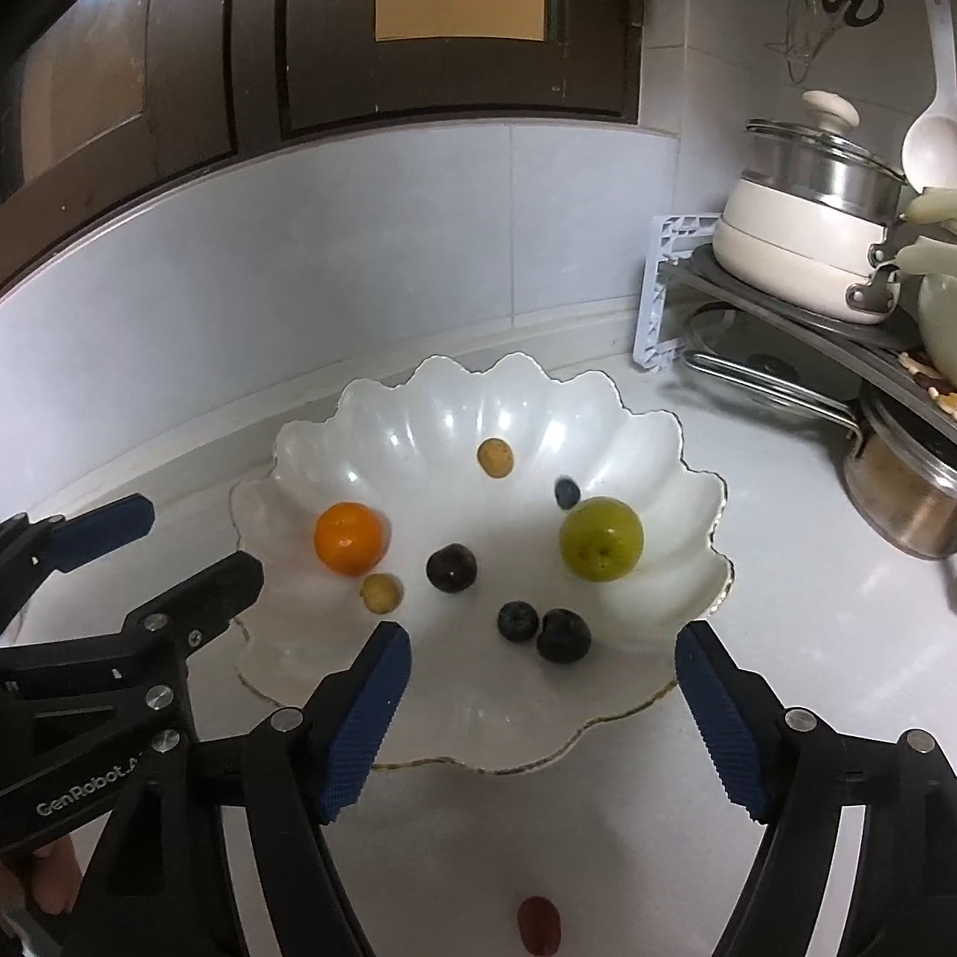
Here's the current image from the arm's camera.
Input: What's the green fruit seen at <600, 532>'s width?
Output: 0.046 m
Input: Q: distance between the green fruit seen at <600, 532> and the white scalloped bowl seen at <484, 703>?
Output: 0.108 m
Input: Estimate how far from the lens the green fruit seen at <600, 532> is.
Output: 0.243 m
